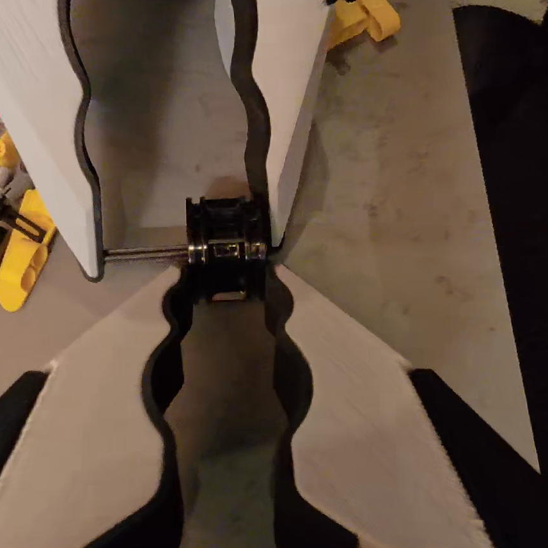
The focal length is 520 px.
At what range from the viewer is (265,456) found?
0.144m

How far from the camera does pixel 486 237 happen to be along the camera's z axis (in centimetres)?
17.6

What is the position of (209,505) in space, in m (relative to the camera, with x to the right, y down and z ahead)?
(-0.019, 0.065, 0.137)

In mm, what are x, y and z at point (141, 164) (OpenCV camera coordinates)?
(-45, -36, 172)

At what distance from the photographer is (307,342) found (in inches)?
4.03

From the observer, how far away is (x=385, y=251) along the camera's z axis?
0.170 meters

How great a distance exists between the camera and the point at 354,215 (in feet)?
0.570

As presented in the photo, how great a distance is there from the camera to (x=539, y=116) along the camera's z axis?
0.230 metres

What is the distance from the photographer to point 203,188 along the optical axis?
0.561ft

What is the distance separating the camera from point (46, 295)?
0.501ft

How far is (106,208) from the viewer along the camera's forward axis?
16.5cm
